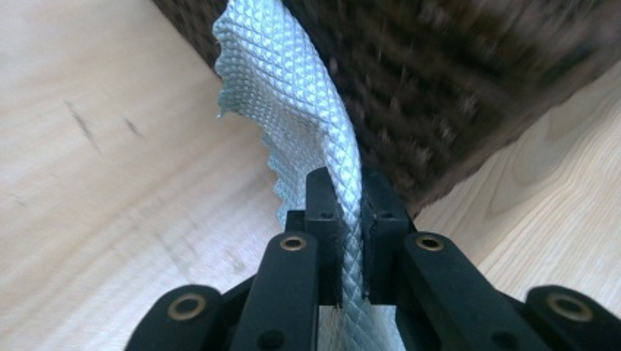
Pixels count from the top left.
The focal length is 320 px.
Question: Along the viewing direction, how far away is point (365, 31)?
A. 51 mm
B. 84 mm
Answer: B

Question: camera to the silver pouch at (293, 95) distance pls
A. 262 mm
B. 95 mm
C. 133 mm
D. 187 mm
Answer: B

Question: What's the camera's distance to point (98, 146)?
A. 85 mm
B. 42 mm
C. 173 mm
D. 353 mm
Answer: C

Question: Need the closer of point (148, 214) and point (422, 79) to the camera.
A. point (422, 79)
B. point (148, 214)
Answer: A

Question: camera to point (201, 174) distance pls
A. 298 mm
B. 170 mm
Answer: B

Question: Now find how far the silver pouch at (293, 95) is from point (422, 79).
A. 20 mm
B. 37 mm
Answer: B

Question: Looking at this photo, what's the depth of point (334, 281)?
A. 25 mm
B. 14 mm
C. 80 mm
D. 45 mm
Answer: C

Question: Tell me if point (390, 269) is nearer to the camera than 47 mm.
A. No
B. Yes
Answer: A

